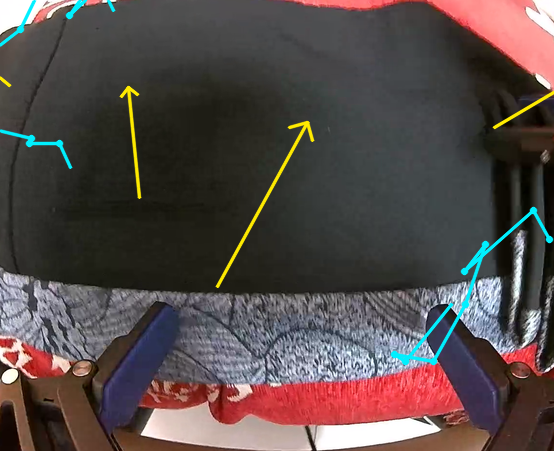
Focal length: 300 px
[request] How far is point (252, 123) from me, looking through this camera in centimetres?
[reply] Point (252, 123) lies at roughly 11.7 centimeters from the camera.
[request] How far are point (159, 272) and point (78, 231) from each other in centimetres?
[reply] Measured in 3D, the distance from point (159, 272) to point (78, 231) is 3.9 centimeters.
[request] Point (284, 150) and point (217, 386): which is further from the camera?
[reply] Given point (284, 150) and point (217, 386), the farther one from the lens is point (217, 386).
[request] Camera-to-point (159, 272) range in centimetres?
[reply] The photo places point (159, 272) at a depth of 10.8 centimeters.
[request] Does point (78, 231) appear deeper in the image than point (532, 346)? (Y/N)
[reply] N
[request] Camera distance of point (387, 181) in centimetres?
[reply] The range from the camera to point (387, 181) is 12.1 centimeters.
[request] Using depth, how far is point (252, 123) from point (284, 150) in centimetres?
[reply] The vector from point (252, 123) to point (284, 150) has a length of 1.8 centimeters.
